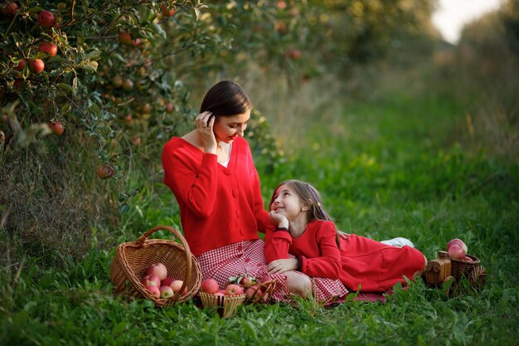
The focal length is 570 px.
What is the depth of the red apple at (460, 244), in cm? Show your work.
Endpoints: (446, 246), (467, 249)
Actual size ≈ 14.3 cm
Size in the image = √((467 − 446)² + (249 − 246)²) = 21 px
Distance from the camera = focal length × actual size / size in the image = 570 × 14.3 / 21 = 388.1 cm
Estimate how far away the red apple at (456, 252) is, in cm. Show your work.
Endpoints: (447, 252), (466, 252)
Actual size ≈ 12.4 cm
Size in the image = 466 − 447 = 19 px
Distance from the camera = focal length × actual size / size in the image = 570 × 12.4 / 19 = 372.0 cm
